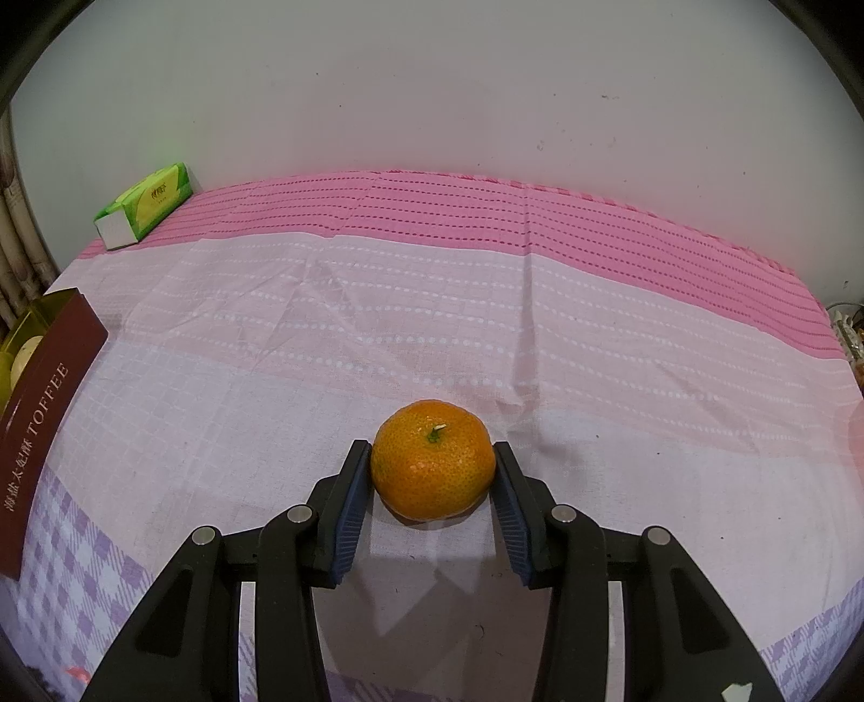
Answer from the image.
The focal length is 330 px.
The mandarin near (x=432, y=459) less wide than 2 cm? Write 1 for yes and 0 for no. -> 0
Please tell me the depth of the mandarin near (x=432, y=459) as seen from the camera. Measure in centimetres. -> 9.4
